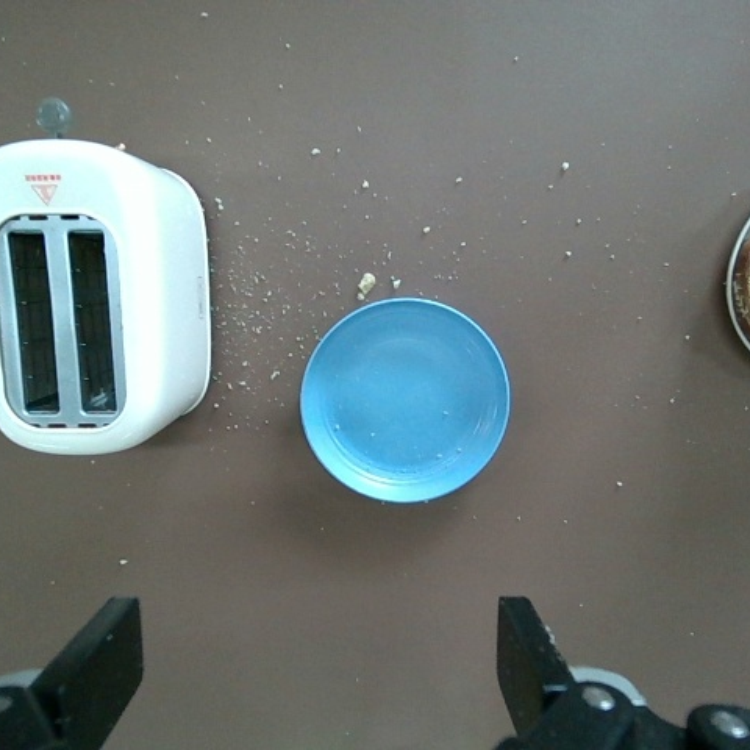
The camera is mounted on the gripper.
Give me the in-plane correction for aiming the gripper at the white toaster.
Jog 0.180 m left and 0.129 m up.

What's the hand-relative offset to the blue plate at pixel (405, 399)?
About 0.054 m right, 0.007 m up and 0.429 m forward.

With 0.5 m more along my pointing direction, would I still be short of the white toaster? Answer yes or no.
No

